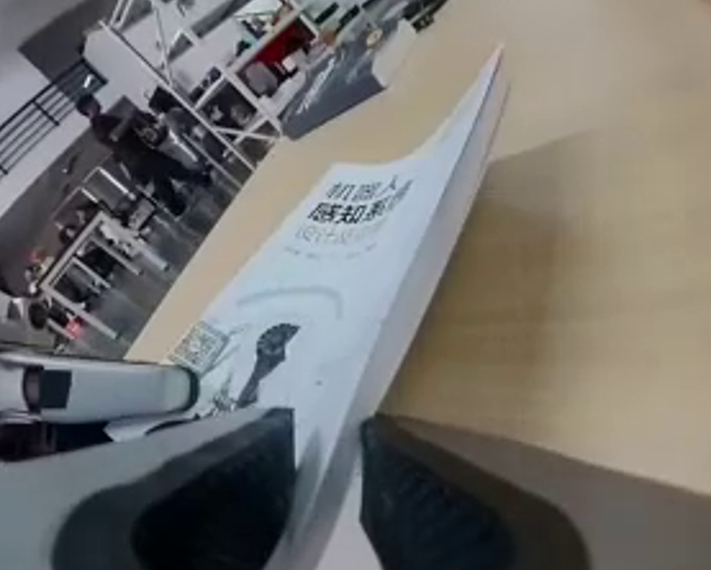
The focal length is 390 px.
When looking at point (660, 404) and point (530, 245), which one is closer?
point (660, 404)

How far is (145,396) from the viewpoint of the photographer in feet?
0.584

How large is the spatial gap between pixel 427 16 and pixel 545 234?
621 millimetres

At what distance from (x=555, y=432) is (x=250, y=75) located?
5678 millimetres

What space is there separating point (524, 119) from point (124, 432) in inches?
12.82

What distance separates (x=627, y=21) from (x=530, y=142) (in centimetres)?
14.8

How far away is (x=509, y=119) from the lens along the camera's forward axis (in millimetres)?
275

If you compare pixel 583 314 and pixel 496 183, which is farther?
pixel 496 183

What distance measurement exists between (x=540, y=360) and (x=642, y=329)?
1.69 inches

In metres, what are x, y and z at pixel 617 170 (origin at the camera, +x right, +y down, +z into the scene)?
(0.139, -0.056, 0.180)

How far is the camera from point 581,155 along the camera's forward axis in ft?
0.669

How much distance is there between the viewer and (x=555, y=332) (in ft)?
0.527

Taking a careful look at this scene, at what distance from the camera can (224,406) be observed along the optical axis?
18.4cm

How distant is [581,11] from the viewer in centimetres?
28.9

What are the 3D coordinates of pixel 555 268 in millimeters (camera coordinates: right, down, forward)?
(96, -6, 178)

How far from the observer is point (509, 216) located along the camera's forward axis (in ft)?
0.717

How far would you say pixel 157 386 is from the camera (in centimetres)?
18.2

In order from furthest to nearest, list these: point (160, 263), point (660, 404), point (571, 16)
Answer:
point (160, 263), point (571, 16), point (660, 404)

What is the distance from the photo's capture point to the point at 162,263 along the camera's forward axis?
3.055 m

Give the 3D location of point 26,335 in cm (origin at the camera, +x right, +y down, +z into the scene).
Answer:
(-19.9, 3.7, 19.5)

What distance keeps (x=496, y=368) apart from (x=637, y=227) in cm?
9.1

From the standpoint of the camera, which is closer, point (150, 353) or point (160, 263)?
point (150, 353)

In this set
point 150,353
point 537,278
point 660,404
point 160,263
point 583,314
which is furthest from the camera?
point 160,263
